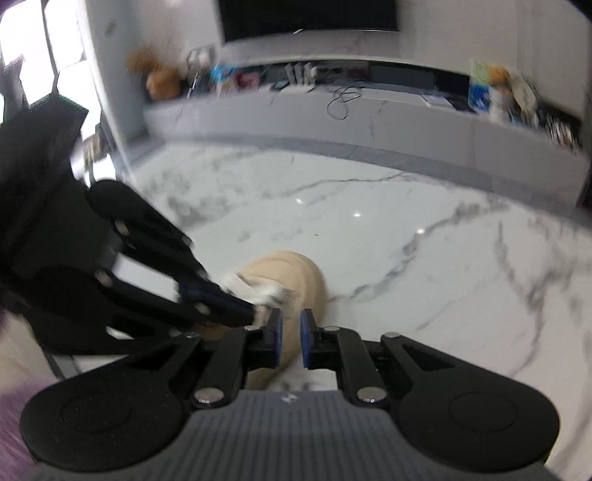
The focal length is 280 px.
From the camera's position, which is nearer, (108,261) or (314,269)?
(108,261)

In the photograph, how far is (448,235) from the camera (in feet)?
1.178

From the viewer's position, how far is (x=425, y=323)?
0.270m

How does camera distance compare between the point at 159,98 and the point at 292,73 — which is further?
the point at 159,98

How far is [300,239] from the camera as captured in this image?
39.2cm

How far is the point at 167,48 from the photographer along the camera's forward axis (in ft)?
6.065

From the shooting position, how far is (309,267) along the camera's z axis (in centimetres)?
27.1

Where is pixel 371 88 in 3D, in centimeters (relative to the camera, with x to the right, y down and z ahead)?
(49.6, -98.9, 144.9)

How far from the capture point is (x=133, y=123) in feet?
7.475

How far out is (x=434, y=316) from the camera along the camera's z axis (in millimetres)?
275

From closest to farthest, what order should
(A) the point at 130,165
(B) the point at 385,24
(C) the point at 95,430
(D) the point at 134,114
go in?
(C) the point at 95,430 < (B) the point at 385,24 < (A) the point at 130,165 < (D) the point at 134,114

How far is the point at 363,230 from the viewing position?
0.390 meters

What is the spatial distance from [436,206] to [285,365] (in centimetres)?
34.6

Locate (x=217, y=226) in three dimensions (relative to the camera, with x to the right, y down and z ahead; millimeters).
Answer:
(-118, -37, 438)

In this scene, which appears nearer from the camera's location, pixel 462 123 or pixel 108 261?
pixel 108 261

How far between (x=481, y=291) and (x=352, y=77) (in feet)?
5.523

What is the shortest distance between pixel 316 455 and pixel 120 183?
195 millimetres

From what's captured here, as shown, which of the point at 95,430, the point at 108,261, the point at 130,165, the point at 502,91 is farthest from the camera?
the point at 130,165

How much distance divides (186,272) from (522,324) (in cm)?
36.2

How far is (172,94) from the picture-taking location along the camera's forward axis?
2032 mm

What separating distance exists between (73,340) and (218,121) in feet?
6.907

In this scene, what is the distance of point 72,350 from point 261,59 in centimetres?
209.5

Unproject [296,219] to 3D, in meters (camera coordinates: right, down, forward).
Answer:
(0.009, -0.046, 0.426)
